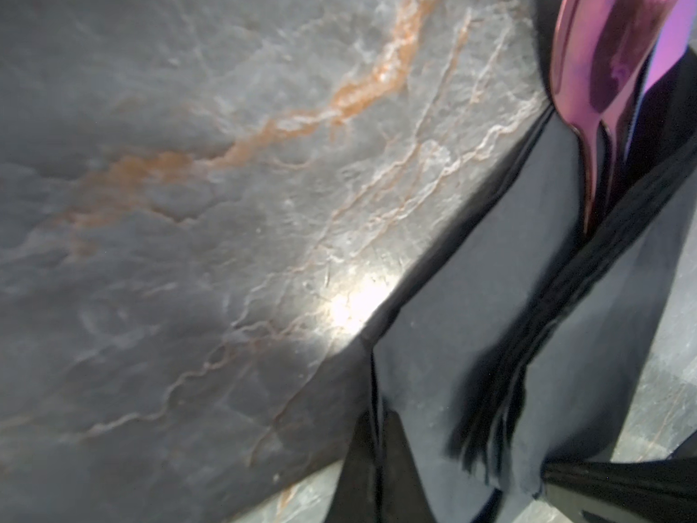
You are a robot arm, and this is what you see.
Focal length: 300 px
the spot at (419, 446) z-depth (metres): 0.105
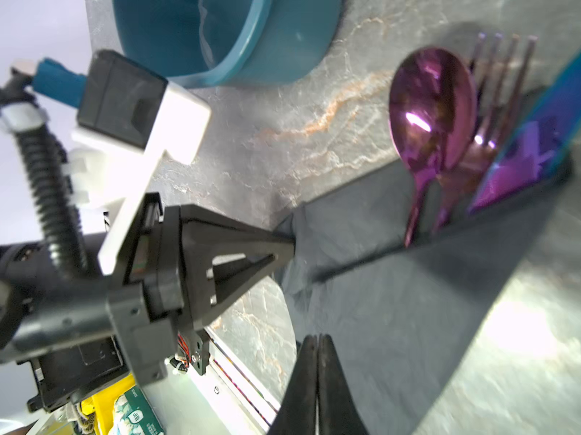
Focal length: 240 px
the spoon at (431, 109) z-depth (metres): 0.101
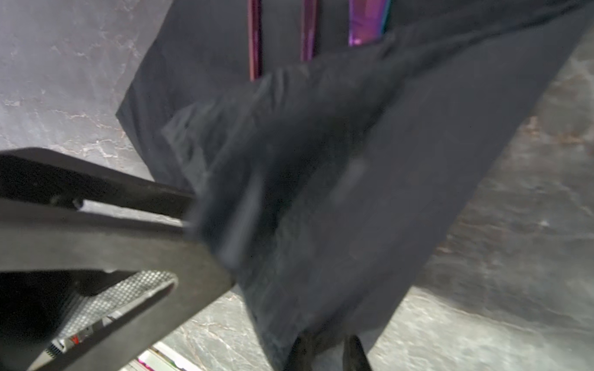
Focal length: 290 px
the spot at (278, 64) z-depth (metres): 0.116
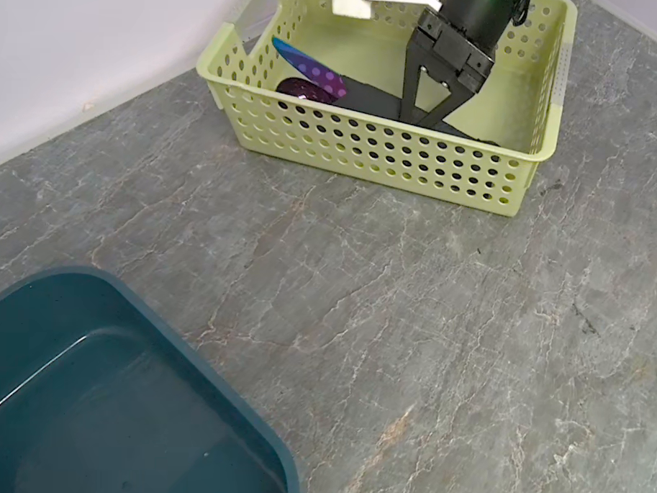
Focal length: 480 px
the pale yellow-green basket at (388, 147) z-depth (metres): 0.420
